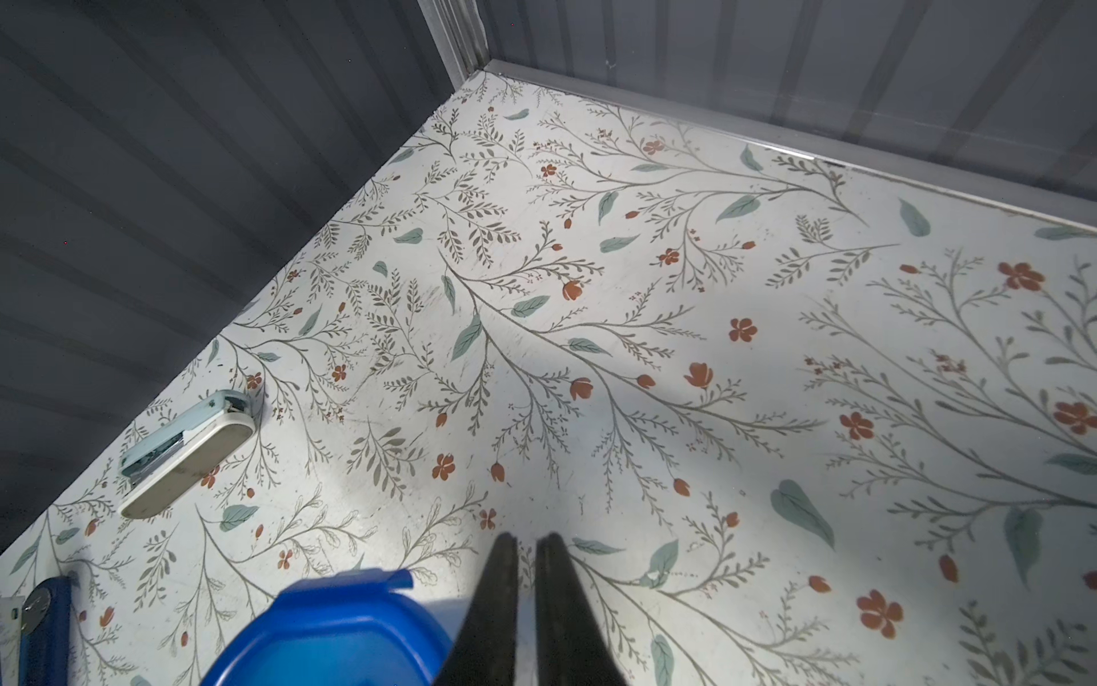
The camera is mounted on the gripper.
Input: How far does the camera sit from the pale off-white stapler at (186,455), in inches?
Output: Estimated at 11.4 inches.
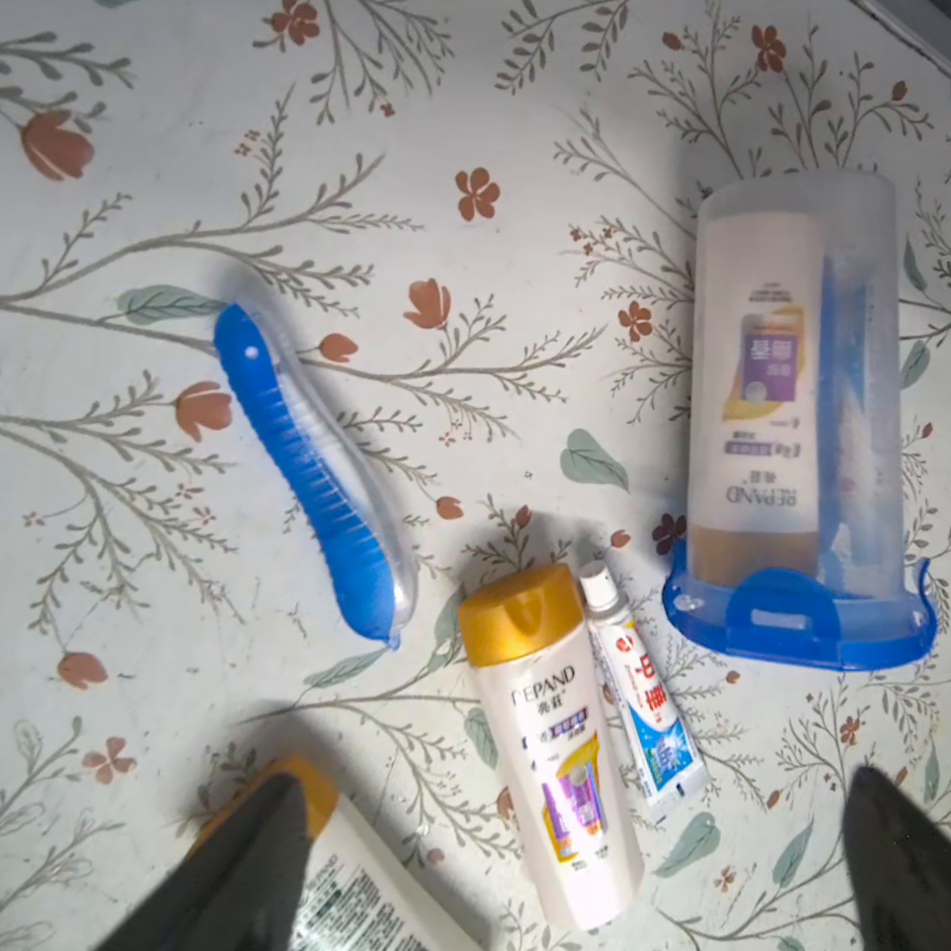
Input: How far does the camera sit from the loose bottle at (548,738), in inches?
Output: Estimated at 8.7 inches.
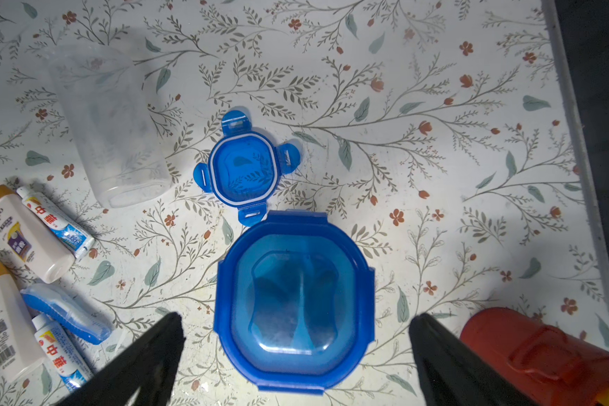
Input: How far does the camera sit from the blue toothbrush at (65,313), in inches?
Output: Estimated at 10.2 inches.
